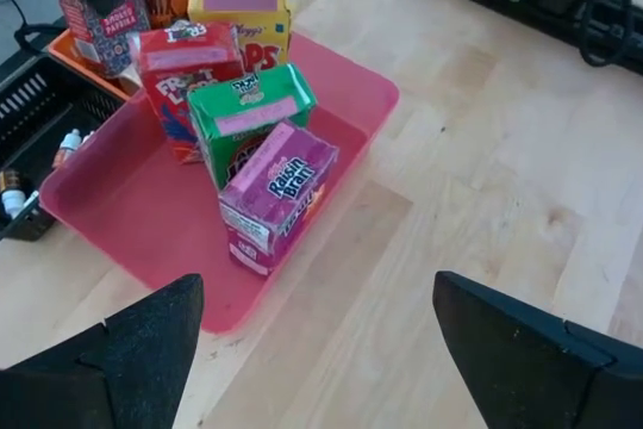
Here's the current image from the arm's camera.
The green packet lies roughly 170 mm from the fingertips.
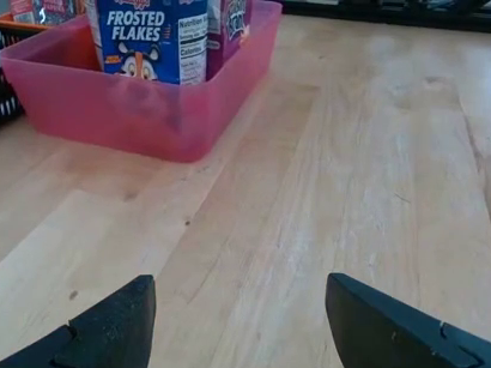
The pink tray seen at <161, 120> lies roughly 203 mm from the fingertips.
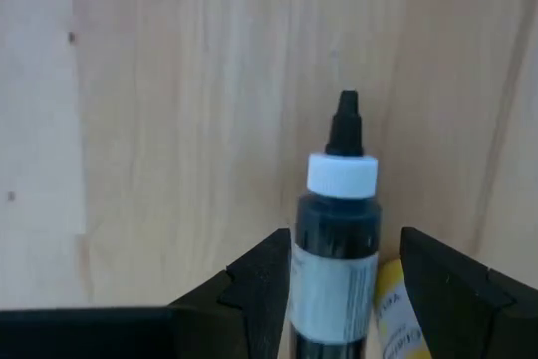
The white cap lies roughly 23 mm from the fingertips.
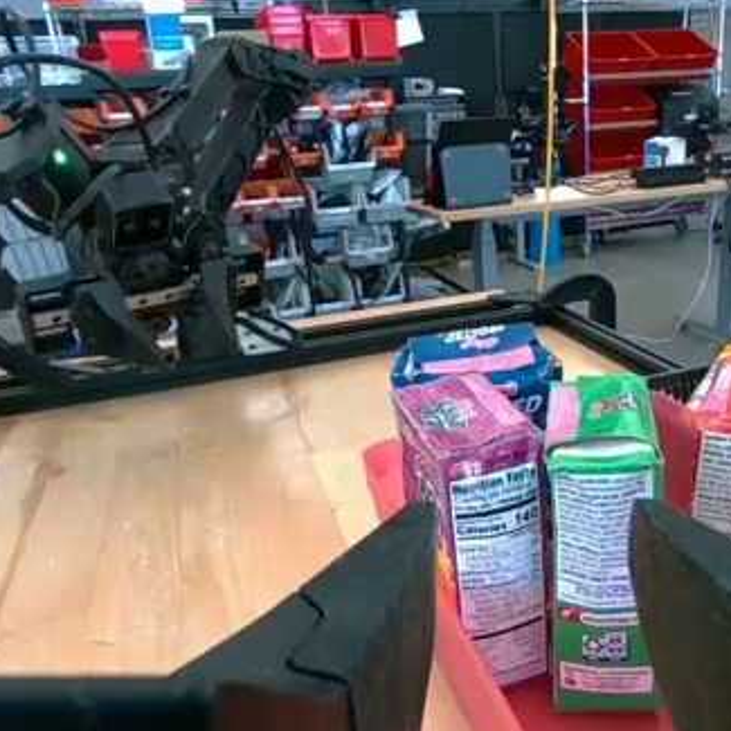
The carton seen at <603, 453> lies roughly 134 mm from the fingertips.
